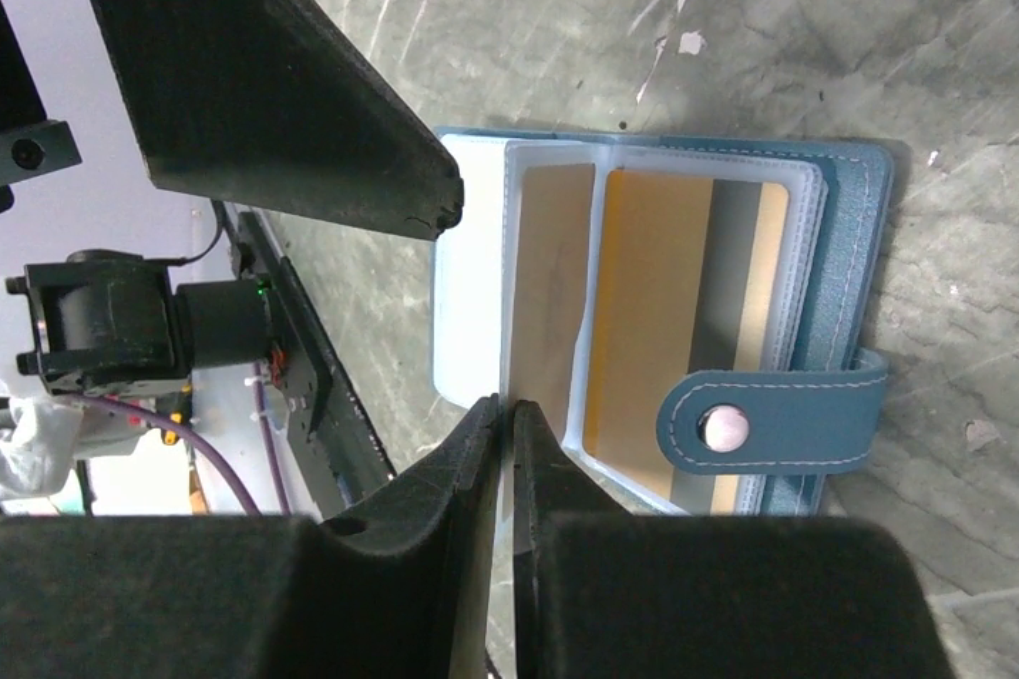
Prompt: longest dimension the blue strap at (x=810, y=409)
A: 47mm
B: 27mm
Response: A

Prompt: What's the camera depth reading for the blue strap at (x=810, y=409)?
A: 42mm
B: 120mm
C: 84mm
D: 59mm
Response: B

